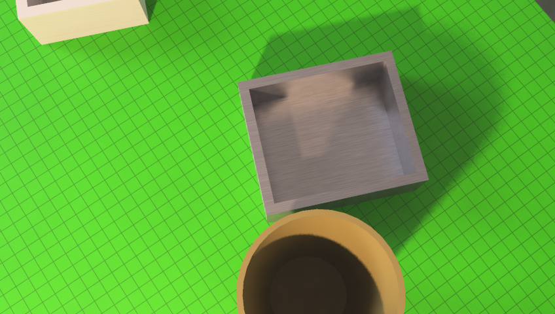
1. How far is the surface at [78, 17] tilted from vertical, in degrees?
0
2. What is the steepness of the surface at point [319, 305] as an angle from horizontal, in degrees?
0
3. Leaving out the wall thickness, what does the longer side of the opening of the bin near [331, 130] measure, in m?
0.09
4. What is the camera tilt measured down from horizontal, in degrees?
76
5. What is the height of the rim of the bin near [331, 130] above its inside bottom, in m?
0.03
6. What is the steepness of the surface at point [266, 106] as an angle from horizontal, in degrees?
0
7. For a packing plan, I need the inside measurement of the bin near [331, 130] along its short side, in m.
0.08
